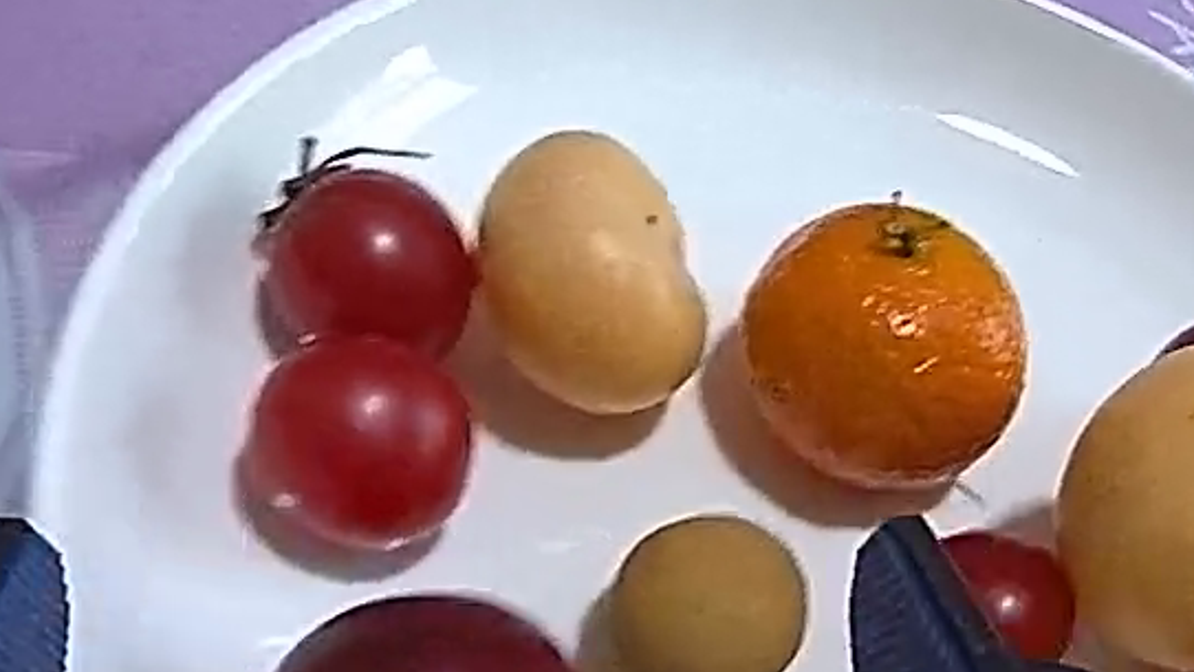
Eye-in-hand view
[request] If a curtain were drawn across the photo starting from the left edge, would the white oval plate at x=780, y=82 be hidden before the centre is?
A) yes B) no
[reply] B)
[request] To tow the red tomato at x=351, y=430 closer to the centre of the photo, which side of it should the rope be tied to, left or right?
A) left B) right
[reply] B)
